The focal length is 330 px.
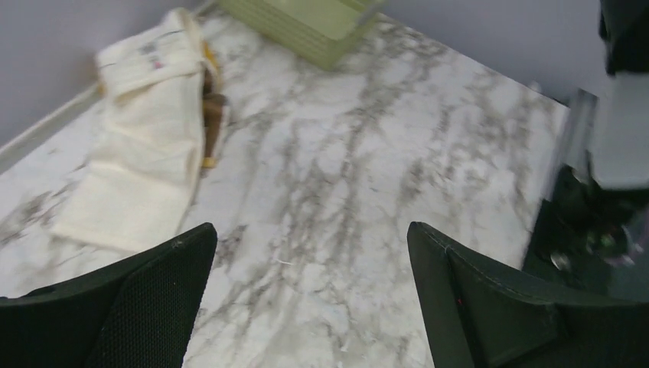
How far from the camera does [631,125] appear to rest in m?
0.344

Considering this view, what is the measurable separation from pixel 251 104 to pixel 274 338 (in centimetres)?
37.1

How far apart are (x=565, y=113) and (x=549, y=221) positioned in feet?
0.871

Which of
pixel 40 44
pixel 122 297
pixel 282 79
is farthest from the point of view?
pixel 282 79

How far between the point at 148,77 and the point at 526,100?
0.688 meters

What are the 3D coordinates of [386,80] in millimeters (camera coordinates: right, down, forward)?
(112, -207, 634)

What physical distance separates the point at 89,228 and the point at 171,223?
105 millimetres

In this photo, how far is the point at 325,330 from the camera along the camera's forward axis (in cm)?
42.3

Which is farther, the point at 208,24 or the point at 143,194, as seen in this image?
the point at 208,24

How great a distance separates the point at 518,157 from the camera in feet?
1.939

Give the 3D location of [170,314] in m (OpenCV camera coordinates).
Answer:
(-0.050, 0.040, 0.105)

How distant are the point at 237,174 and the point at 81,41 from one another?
30.9 cm

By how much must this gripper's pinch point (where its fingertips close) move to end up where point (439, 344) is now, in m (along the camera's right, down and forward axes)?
(0.045, 0.034, -0.037)

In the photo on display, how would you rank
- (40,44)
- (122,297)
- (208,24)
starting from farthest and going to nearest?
(208,24), (40,44), (122,297)

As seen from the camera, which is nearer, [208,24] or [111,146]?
[111,146]

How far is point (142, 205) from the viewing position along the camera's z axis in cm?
46.6

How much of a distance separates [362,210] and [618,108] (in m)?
0.318

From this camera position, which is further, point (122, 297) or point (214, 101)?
point (214, 101)

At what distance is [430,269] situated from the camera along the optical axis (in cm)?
12.0

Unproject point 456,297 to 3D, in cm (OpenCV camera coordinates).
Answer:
(3.8, 3.2, 9.7)

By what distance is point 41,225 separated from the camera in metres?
0.437

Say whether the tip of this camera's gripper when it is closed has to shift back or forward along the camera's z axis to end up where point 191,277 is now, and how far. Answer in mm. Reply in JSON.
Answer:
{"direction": "back", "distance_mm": 28}

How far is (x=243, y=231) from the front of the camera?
46.8cm

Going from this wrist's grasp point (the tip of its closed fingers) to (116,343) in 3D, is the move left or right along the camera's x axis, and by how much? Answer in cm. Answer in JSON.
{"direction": "left", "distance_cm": 4.3}

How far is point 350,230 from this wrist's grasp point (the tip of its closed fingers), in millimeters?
345

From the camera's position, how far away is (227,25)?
648mm

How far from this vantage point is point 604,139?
373 mm
